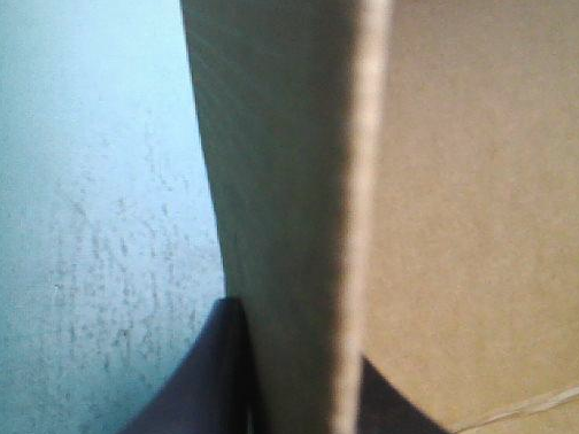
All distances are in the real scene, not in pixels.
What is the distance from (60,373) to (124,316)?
0.04 meters

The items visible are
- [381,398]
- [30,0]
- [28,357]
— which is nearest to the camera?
[381,398]

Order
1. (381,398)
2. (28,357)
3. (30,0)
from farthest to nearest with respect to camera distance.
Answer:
(30,0), (28,357), (381,398)

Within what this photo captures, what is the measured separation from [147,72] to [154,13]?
2.49 inches

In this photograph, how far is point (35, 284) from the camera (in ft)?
1.06

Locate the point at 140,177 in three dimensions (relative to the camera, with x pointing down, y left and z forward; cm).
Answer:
(-2.7, 10.0, 37.7)

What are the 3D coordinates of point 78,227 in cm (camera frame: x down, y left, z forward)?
(0.7, 13.0, 34.8)

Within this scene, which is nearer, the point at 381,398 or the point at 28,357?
the point at 381,398

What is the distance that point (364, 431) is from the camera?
72 millimetres

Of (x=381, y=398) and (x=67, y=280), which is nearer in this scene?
(x=381, y=398)

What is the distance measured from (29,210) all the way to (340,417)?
316 millimetres

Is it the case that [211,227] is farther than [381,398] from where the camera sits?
Yes

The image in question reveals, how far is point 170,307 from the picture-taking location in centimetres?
34.5

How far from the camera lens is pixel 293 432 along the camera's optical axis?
81 mm

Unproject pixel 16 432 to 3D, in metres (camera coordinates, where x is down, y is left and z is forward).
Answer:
(0.109, 0.138, 0.290)

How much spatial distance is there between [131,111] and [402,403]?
0.36 meters

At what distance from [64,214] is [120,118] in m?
0.08

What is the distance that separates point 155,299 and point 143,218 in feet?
0.18

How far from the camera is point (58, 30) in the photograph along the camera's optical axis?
408 mm

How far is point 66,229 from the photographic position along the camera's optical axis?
345 mm

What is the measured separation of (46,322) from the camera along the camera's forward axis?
31.8cm

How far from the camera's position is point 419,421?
75 mm

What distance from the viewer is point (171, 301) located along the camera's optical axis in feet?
1.14
